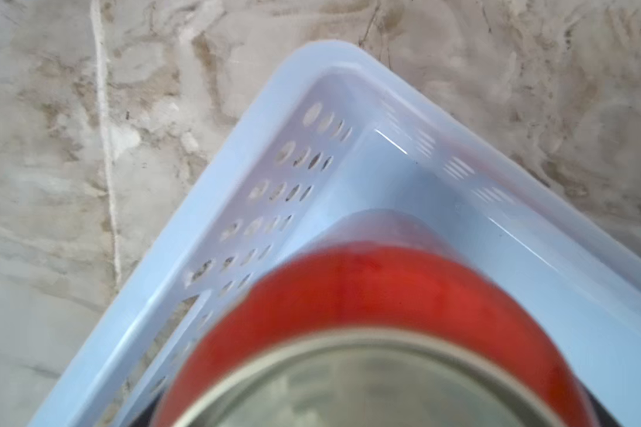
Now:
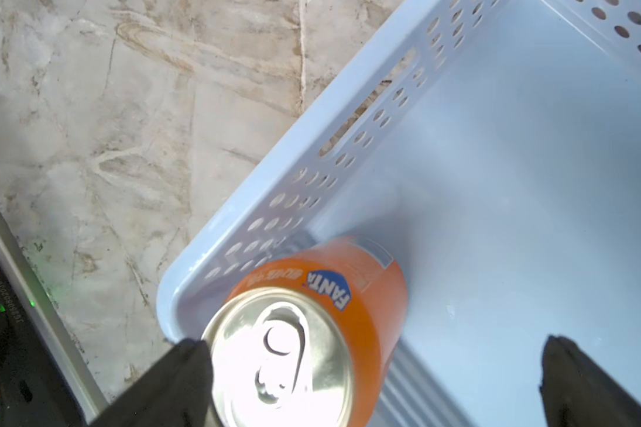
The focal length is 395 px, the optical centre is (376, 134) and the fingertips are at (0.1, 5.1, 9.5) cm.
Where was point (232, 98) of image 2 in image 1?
[31, 296]
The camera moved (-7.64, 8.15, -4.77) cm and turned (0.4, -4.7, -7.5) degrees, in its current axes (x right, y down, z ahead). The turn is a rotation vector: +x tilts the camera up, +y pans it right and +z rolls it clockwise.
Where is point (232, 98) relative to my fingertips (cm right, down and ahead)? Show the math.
Match in image 1: (31, 296)
Lens distortion: small
Corrected for the turn = (31, 296) rotated by (-0.4, 4.7, 7.5) degrees = (67, 247)
Disparity in x = 67 − 232 = -165 px
Pixels from centre = 67 − 376 = -309 px
Depth = (focal length × move right − pixels from centre × move ahead) ÷ disparity = (395 × (-7.64) − (-309) × (-4.77)) ÷ (-165) = (-3017.8 − 1473.93) ÷ (-165) = -4491.73 ÷ (-165) = 27.2 cm
Right of the camera ≈ -9.9 cm
Down from the camera ≈ -2.3 cm
Offset = (right, down, depth) − fingertips = (-9.9, -2.3, 27.2) − (0.1, 5.1, 9.5) = (-10.0, -7.4, 17.7) cm
Between the fingers? no
